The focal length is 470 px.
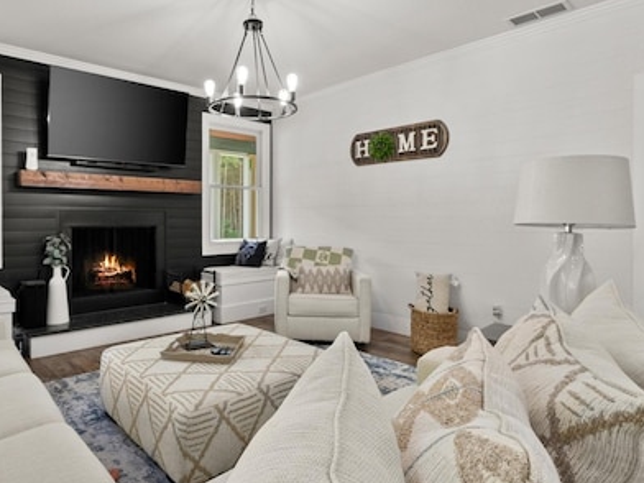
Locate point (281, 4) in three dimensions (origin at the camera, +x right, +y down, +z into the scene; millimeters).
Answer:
(-290, -1648, 3196)

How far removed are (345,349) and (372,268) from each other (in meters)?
3.94

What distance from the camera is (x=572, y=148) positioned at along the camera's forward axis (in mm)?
3712

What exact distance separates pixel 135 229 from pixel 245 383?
3227 mm

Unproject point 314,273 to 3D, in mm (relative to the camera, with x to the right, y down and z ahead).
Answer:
(-90, 287, 4307)

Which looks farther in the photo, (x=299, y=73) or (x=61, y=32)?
(x=299, y=73)

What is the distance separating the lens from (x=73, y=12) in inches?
123

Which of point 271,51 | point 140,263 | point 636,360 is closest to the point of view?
point 636,360

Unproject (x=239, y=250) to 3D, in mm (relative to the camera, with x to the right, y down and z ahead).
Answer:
(-1021, 105, 5568)

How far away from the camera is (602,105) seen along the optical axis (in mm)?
3569

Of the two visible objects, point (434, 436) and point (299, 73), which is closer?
point (434, 436)

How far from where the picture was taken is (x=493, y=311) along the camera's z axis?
13.5 ft

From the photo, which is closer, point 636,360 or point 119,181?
point 636,360

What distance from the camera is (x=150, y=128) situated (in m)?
4.54

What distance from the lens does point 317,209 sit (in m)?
5.40

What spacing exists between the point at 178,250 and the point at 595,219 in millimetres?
3894

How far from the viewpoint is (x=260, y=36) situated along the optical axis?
367 cm

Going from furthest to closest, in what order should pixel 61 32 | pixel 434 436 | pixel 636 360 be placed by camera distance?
pixel 61 32 → pixel 636 360 → pixel 434 436

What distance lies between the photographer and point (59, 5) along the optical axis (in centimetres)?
301

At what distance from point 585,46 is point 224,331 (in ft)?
10.6

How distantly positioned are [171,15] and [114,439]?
2838mm

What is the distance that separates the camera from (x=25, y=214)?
386cm

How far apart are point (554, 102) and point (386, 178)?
5.10 ft
